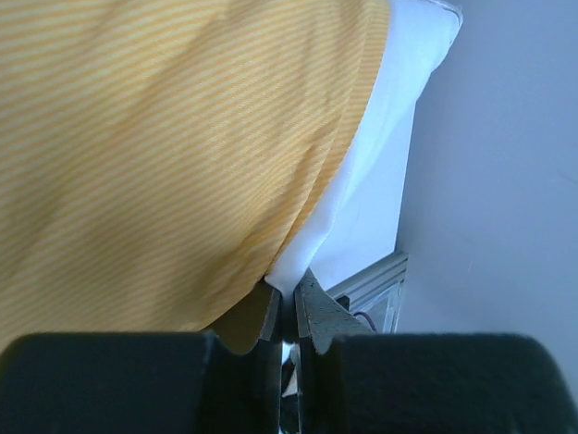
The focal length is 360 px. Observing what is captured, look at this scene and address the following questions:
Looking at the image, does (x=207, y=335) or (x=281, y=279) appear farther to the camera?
(x=281, y=279)

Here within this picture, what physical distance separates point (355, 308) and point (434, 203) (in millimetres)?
273

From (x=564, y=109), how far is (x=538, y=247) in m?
0.232

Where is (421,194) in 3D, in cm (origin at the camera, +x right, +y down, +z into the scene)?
(28.1, -4.8, 76.9)

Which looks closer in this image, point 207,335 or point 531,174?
point 207,335

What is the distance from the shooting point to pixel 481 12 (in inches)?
23.33

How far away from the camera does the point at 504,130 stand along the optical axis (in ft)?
2.026

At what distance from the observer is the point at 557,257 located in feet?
1.995

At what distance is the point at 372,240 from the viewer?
2.345 ft

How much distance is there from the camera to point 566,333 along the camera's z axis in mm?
623

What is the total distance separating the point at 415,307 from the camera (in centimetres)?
86.3

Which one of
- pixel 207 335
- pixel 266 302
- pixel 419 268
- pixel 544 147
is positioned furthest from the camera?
pixel 419 268

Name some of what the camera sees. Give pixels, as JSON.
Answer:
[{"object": "pillow", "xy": [382, 133]}]

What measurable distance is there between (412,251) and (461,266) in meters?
0.110

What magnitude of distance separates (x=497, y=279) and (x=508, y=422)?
0.780 meters

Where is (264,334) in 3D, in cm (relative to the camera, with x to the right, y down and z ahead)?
(-0.5, 2.4, 7.3)

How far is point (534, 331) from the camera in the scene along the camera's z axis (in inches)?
26.16

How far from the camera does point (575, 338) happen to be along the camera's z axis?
2.016 ft
